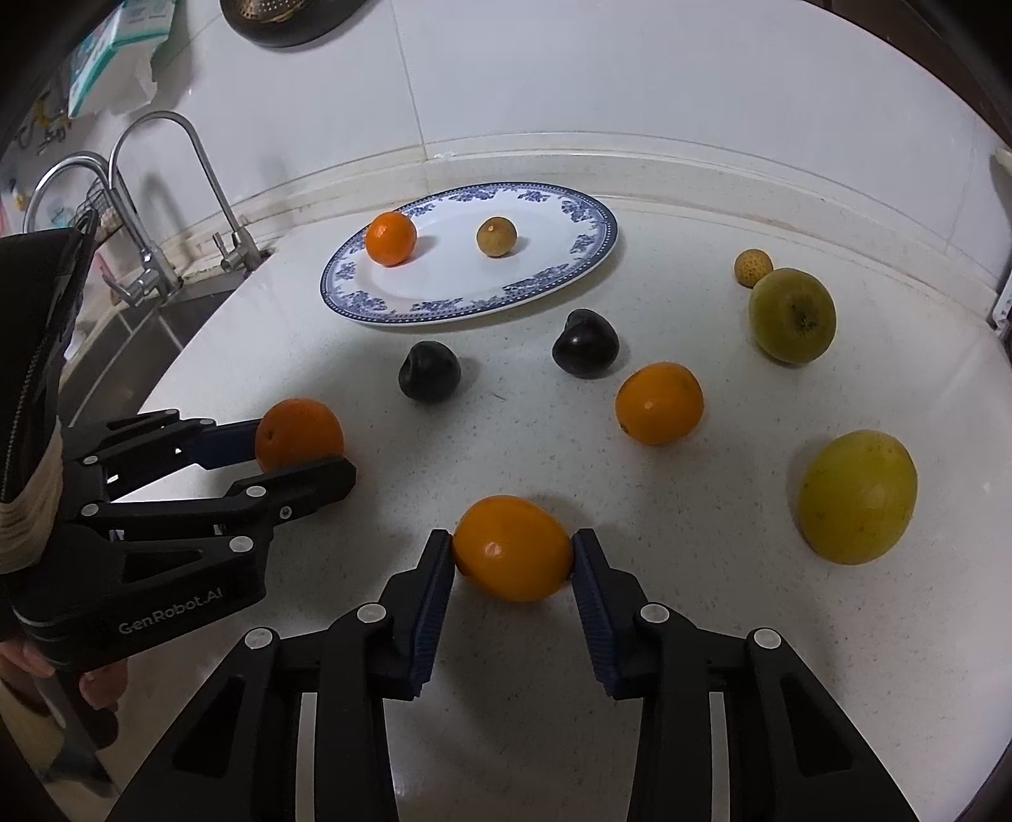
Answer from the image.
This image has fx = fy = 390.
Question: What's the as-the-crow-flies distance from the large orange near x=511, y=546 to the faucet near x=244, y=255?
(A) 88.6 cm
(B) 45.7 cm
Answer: (B) 45.7 cm

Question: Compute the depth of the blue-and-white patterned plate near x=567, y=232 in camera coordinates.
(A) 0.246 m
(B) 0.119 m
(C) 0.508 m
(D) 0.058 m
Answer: (A) 0.246 m

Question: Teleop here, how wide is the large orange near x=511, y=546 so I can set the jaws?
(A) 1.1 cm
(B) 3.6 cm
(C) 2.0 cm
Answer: (B) 3.6 cm

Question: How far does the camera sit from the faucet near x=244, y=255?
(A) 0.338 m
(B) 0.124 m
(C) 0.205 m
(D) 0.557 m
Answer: (A) 0.338 m

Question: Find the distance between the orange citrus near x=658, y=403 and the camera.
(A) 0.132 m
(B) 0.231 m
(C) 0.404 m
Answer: (A) 0.132 m

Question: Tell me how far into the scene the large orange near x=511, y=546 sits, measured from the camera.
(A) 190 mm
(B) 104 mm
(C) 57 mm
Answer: (B) 104 mm

